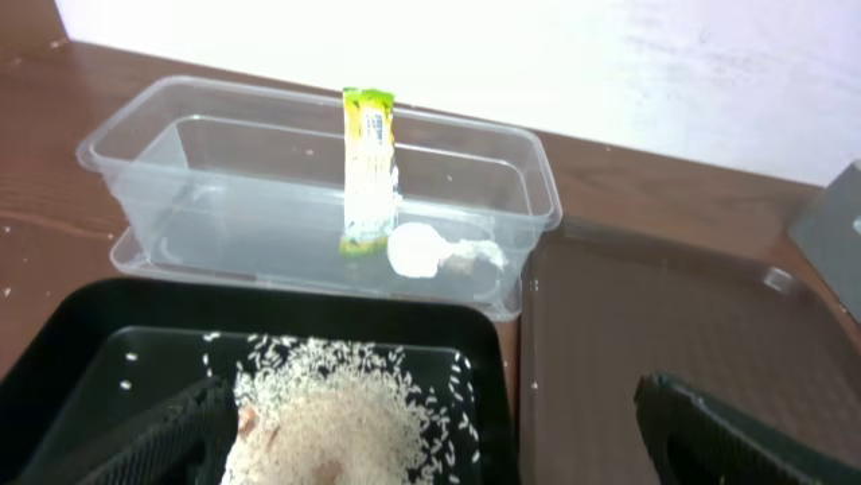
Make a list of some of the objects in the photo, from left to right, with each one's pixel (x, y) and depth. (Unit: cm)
- black plastic tray: [112, 350]; 28.6 cm
- clear plastic container: [215, 182]; 28.2 cm
- pile of white rice: [312, 411]; 27.3 cm
- yellow snack packet: [371, 194]; 35.4 cm
- white plastic spoon: [415, 249]; 32.2 cm
- brown tray: [606, 309]; 38.4 cm

